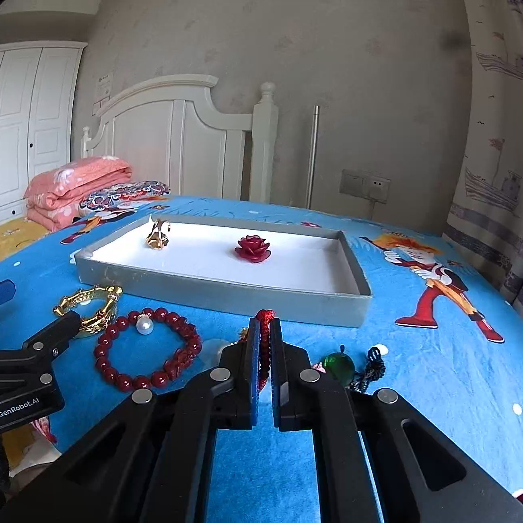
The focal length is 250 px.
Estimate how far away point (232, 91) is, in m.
0.86
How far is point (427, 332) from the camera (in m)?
0.19
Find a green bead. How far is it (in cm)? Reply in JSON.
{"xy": [339, 364], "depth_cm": 15.4}
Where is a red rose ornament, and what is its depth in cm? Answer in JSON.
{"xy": [254, 248], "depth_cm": 29.1}
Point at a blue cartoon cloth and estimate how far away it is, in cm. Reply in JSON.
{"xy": [443, 342], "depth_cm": 17.8}
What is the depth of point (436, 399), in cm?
12.3
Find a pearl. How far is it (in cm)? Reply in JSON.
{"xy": [144, 325], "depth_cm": 16.9}
